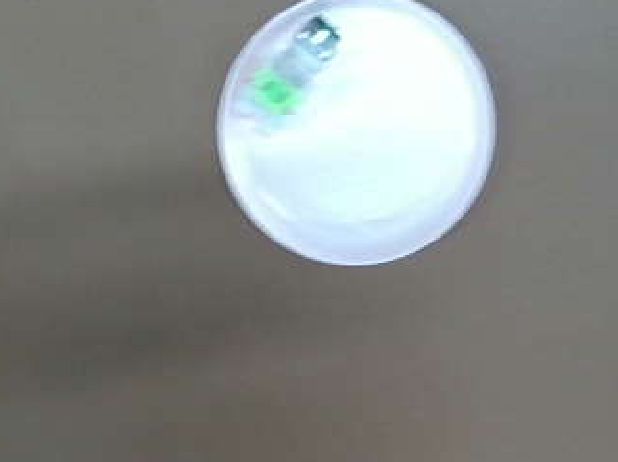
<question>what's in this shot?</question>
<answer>A round white dish or lid sits on a plain grey-brown surface, with a small blurry item that has a shiny metallic end and a bright green patch near its edge.</answer>
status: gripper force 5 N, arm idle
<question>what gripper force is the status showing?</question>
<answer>The gripper force is 5 N.</answer>
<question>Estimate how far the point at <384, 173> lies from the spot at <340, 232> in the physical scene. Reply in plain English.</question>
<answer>5.3 centimetres</answer>
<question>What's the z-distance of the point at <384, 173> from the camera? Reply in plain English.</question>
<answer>I'd say 52.5 centimetres.</answer>
